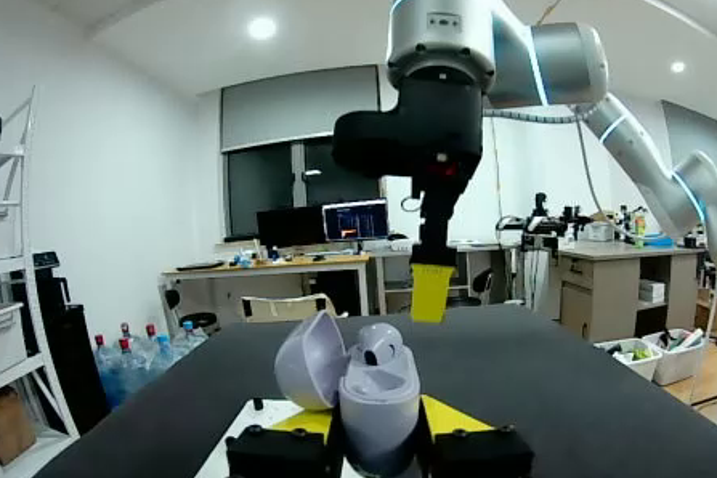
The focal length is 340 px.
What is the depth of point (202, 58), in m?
2.123
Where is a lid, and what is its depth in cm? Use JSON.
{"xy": [308, 358], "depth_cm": 9.8}
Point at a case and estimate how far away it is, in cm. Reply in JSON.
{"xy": [379, 401], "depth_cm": 9.3}
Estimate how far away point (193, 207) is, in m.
2.844
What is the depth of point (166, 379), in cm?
41.4
